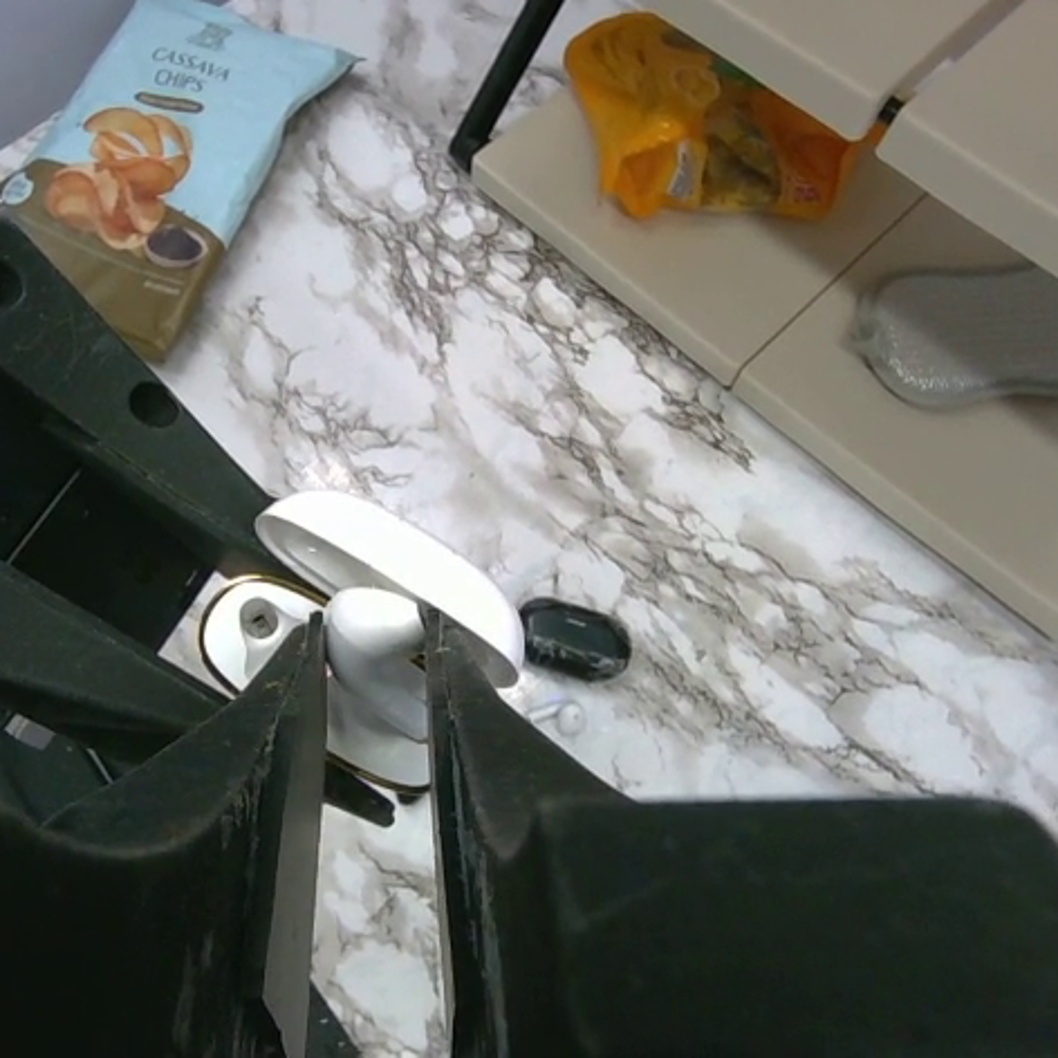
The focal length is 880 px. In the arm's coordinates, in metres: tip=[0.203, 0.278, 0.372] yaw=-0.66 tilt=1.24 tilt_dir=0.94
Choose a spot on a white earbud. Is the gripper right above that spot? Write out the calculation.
White earbud: pixel (370, 626)
Where the gripper would land: (454, 796)
Gap right in the picture ~ -0.001 m
Gap up in the picture ~ 0.003 m
Picture right, in the arm's axes = (cos(yaw), sin(yaw)) = (cos(-0.66), sin(-0.66)) = (0.790, -0.613)
Picture up, in the arm's axes = (-sin(yaw), cos(yaw)) = (0.613, 0.790)
Move = gap right * picture right + gap up * picture up = -0.001 * (0.790, -0.613) + 0.003 * (0.613, 0.790) = (0.001, 0.003) m
Goal = tip + move = (0.203, 0.278) + (0.001, 0.003) = (0.204, 0.281) m
Length of the move = sqrt(0.001**2 + 0.003**2) = 0.003 m
Lined up (within 0.02 m)? 0.003 < 0.02, so yes
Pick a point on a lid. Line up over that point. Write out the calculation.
Lid: pixel (341, 541)
Where the gripper would land: (454, 796)
Gap right in the picture ~ -0.005 m
Gap up in the picture ~ 0.016 m
Picture right, in the arm's axes = (cos(yaw), sin(yaw)) = (cos(-0.66), sin(-0.66)) = (0.790, -0.613)
Picture up, in the arm's axes = (-sin(yaw), cos(yaw)) = (0.613, 0.790)
Move = gap right * picture right + gap up * picture up = -0.005 * (0.790, -0.613) + 0.016 * (0.613, 0.790) = (0.006, 0.016) m
Goal = tip + move = (0.203, 0.278) + (0.006, 0.016) = (0.209, 0.294) m
Length of the move = sqrt(0.006**2 + 0.016**2) = 0.017 m
Already lined up (within 0.02 m)? 0.017 < 0.02, so yes
